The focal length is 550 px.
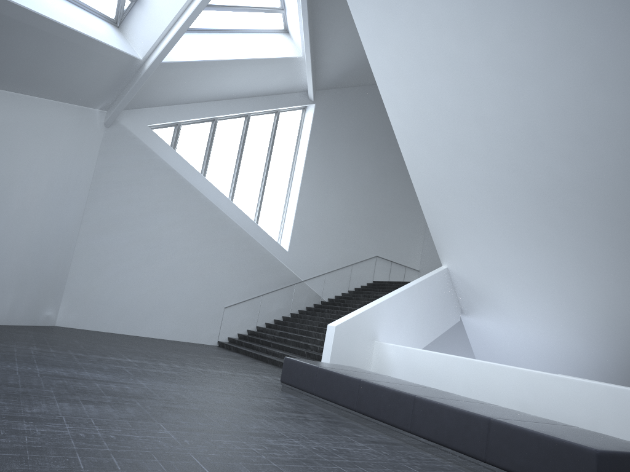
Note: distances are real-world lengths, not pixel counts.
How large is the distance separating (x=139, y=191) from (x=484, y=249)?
9882 millimetres

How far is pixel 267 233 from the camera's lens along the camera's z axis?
63.9ft

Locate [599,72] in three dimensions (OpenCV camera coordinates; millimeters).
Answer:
(4343, -2502, 8327)

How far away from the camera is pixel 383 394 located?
22.9ft

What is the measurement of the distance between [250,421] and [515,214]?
860 cm

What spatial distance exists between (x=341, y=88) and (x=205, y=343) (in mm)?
11462

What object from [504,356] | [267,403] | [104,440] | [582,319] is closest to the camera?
[104,440]

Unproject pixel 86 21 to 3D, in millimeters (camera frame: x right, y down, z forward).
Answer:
(-4928, -4636, 11763)

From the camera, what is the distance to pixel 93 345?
36.9 feet

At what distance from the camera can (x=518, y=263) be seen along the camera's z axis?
1360 cm

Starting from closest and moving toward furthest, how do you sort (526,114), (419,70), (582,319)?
(526,114) → (419,70) → (582,319)

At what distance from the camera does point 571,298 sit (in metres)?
12.7

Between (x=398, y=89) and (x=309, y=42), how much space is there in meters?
4.92

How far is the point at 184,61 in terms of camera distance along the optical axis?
14941 mm

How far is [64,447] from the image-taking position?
3917mm

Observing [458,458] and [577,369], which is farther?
[577,369]

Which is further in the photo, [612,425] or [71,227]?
[71,227]

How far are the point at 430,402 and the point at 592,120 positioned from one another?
226 inches

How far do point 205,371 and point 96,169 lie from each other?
769cm

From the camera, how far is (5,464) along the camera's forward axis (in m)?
3.34

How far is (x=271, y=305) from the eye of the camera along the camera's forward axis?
1963 centimetres

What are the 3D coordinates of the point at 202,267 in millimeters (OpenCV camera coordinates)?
(-3610, 999, 17543)
